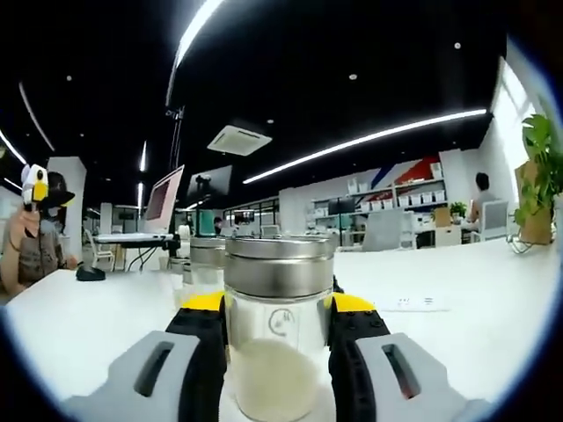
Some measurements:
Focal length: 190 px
Need the farther of pixel (162,221) and the brushed-metal cap at (279,274) from the camera.
=> pixel (162,221)
Estimate depth: pixel (411,208). A rough figure will do.
=> 149 inches
How far is the brushed-metal cap at (279,274) located from pixel (157,323)? A rough figure will do.
=> 9 inches
Range to pixel (236,127)? A rough figure will do.
=> 112 inches
